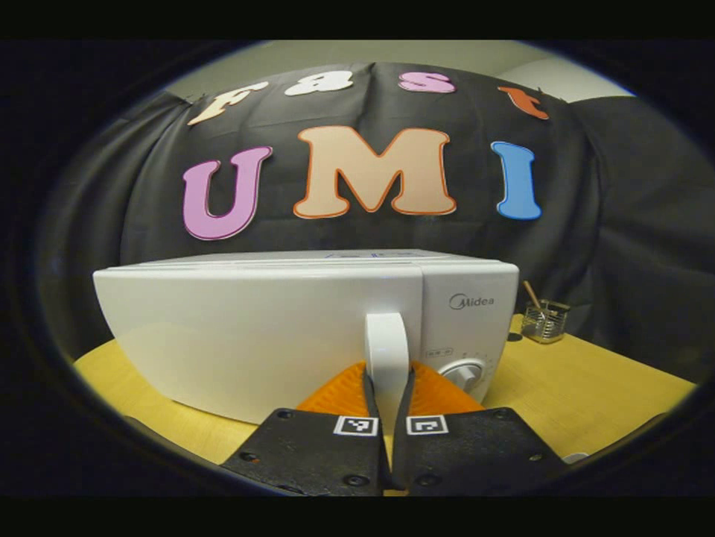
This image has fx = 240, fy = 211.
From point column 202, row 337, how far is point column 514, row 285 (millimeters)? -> ~230mm
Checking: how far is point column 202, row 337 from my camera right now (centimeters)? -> Around 14.6cm.
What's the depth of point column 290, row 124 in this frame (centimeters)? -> 48.7cm, roughly.
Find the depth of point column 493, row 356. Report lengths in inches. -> I'd estimate 5.8in.
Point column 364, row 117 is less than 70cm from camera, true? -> Yes.
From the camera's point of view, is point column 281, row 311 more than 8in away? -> No.
